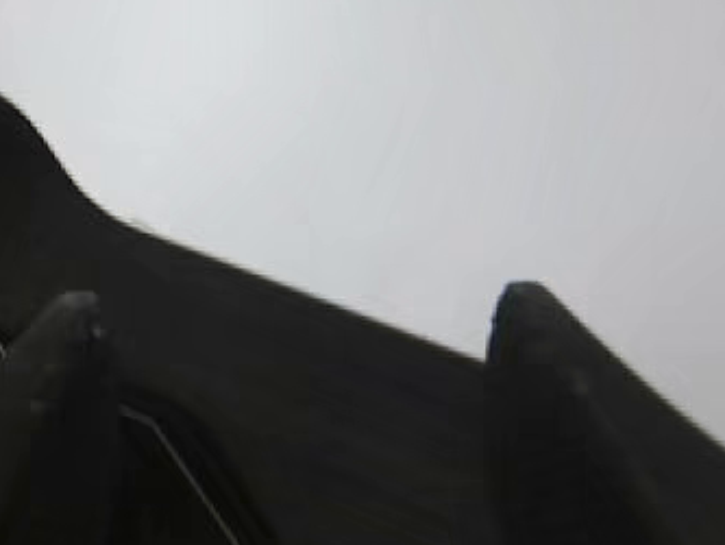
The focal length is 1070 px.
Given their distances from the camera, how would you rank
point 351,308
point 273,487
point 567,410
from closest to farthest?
point 567,410 < point 351,308 < point 273,487

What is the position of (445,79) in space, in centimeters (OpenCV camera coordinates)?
(2.5, -5.7, 31.3)

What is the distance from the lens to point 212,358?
109.7 cm

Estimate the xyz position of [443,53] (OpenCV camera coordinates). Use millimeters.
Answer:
(24, -65, 314)

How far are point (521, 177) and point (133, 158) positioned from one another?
11.3 cm

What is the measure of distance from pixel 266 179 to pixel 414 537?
83.5 centimetres

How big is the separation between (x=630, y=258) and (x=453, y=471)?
81.2 cm

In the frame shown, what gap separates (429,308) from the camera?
30.7 centimetres

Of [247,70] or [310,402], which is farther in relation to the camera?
[310,402]

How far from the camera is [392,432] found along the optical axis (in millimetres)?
1095

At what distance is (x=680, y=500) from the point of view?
81 millimetres

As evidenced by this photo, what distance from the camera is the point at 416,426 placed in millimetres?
1097

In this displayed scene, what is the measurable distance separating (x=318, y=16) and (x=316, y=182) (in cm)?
5.0

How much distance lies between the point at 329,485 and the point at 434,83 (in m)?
0.82

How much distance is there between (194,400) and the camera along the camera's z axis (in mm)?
1094

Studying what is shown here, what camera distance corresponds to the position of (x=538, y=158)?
12.25 inches

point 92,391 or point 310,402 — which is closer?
point 92,391

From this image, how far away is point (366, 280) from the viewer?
30.7cm

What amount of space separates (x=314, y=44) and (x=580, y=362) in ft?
0.75

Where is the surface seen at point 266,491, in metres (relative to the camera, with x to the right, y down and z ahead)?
(-0.095, 0.214, 1.087)

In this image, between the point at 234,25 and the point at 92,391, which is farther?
the point at 234,25

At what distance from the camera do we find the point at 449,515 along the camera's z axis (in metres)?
1.09

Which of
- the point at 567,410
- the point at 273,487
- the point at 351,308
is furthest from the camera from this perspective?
the point at 273,487
